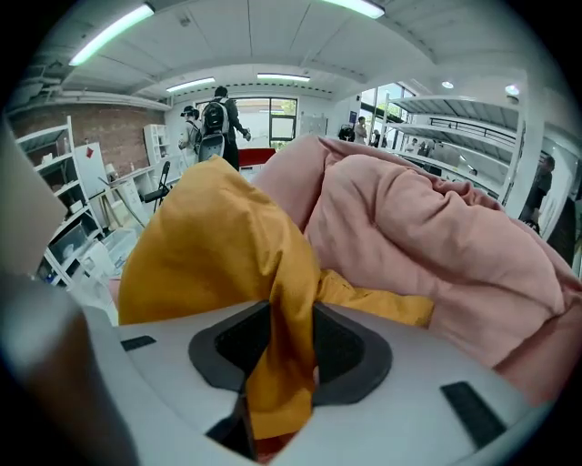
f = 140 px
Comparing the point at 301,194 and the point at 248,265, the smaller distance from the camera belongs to the point at 248,265.
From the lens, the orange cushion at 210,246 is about 121 mm away.
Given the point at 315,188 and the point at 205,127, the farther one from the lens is the point at 205,127.
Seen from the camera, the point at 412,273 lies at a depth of 115 mm.
